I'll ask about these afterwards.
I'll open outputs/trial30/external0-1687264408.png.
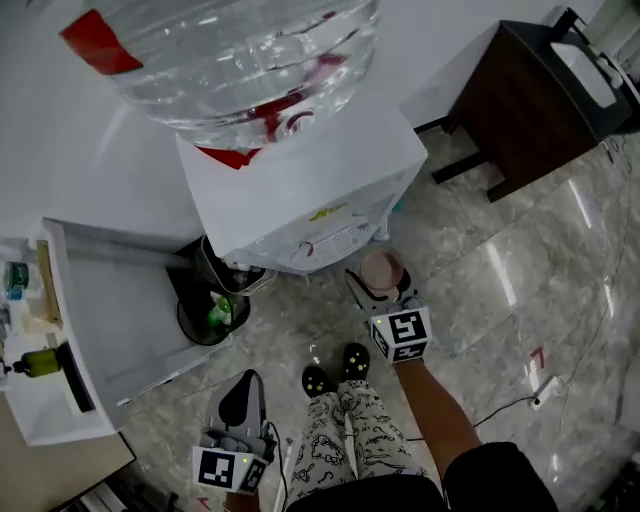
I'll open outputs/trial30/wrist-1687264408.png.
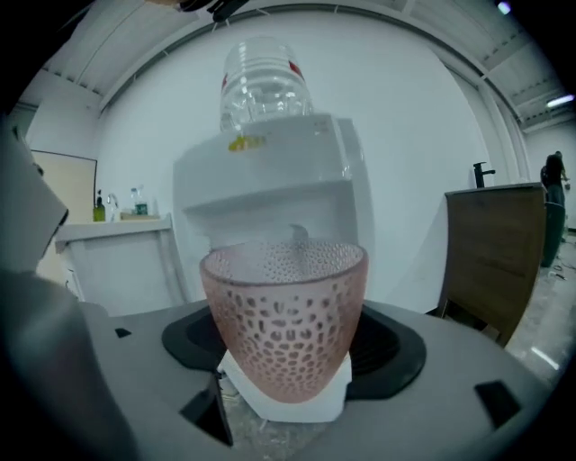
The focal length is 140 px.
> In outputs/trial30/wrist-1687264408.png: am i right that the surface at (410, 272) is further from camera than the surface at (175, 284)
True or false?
false
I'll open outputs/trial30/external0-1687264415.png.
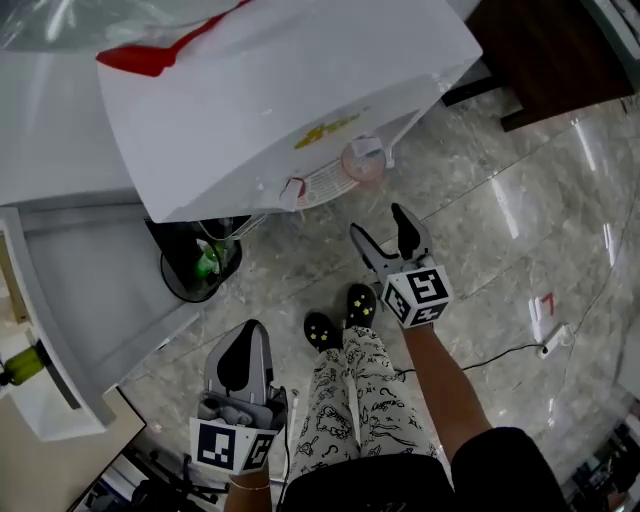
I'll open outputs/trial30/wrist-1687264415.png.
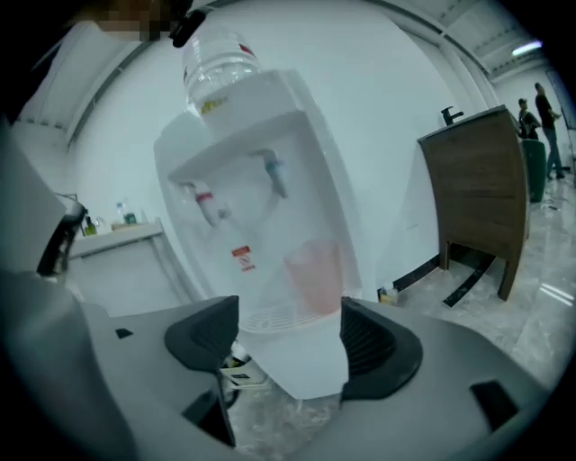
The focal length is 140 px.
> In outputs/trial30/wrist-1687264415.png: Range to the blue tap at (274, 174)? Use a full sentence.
The z-distance from the camera to the blue tap at (274, 174) is 191 mm.
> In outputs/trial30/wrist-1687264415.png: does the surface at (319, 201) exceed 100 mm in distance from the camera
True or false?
true
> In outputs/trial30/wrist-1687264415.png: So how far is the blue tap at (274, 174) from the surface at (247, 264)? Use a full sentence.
The real-world distance between the blue tap at (274, 174) and the surface at (247, 264) is approximately 158 mm.
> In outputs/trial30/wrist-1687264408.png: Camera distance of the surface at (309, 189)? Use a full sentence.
The surface at (309, 189) has a depth from the camera of 162 mm.
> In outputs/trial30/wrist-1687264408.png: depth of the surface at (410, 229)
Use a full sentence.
In camera coordinates, the surface at (410, 229) has a depth of 454 mm.
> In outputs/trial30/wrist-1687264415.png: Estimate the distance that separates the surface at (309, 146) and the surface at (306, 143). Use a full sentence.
Measured point to point, the surface at (309, 146) and the surface at (306, 143) are 6 mm apart.
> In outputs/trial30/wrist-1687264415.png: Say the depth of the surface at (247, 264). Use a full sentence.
The camera sees the surface at (247, 264) at a depth of 231 mm.
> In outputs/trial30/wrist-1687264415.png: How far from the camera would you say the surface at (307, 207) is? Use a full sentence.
The distance from the camera to the surface at (307, 207) comes out to 202 mm.
